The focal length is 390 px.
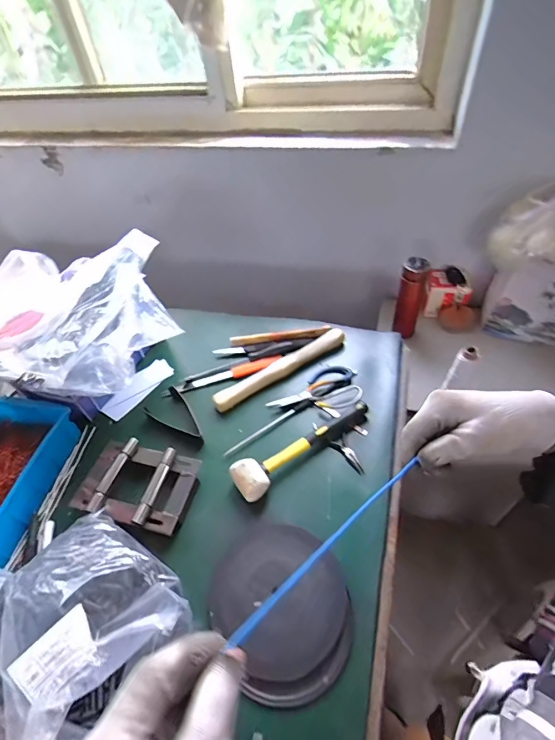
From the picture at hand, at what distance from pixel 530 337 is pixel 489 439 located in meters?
1.011

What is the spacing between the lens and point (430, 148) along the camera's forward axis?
1021 millimetres

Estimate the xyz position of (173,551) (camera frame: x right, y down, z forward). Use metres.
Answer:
(-0.169, 0.294, 0.637)

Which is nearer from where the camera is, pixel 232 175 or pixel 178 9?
pixel 178 9

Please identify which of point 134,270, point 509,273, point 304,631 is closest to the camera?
point 304,631

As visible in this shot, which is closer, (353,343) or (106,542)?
(106,542)

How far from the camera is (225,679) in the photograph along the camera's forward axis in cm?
18.7

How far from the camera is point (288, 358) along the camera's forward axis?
897 millimetres

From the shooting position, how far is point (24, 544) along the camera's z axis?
0.667 meters

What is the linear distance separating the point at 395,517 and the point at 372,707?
0.826 ft

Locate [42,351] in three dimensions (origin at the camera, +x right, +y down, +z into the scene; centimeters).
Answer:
(-36.6, -2.9, 61.1)

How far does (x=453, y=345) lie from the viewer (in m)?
1.192

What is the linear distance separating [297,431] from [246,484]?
17.4cm

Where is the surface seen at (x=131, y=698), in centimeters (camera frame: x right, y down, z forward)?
(-6.5, 14.7, 17.5)

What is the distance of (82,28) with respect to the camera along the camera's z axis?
105.0 centimetres

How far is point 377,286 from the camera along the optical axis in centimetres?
141.9

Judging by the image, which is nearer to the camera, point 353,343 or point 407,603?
point 353,343

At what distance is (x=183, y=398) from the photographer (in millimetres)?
817

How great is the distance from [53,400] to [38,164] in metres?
0.939

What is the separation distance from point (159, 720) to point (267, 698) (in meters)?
0.421

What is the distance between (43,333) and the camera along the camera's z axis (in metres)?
0.644

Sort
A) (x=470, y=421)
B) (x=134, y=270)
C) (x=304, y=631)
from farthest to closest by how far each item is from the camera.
(x=134, y=270)
(x=304, y=631)
(x=470, y=421)

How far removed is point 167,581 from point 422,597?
102.6cm
